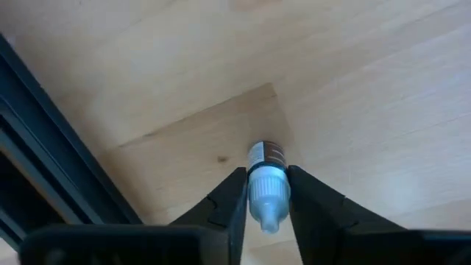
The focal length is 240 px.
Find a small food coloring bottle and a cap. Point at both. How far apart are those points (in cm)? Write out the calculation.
Small food coloring bottle: at (266, 165), depth ~ 9.6 cm
Cap: at (266, 193), depth ~ 8.5 cm
Gap in the image plane ~ 0.8 cm
Depth gap = 9.6 - 8.5 = 1.1 cm
Distance = sqrt(gap in the image plane**2 + depth gap**2) = sqrt(0.8**2 + 1.1**2) = 1.4 cm
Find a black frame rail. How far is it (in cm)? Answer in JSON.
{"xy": [44, 162], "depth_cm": 11.7}
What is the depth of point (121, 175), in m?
0.136
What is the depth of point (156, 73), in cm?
10.8
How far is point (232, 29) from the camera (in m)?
0.097
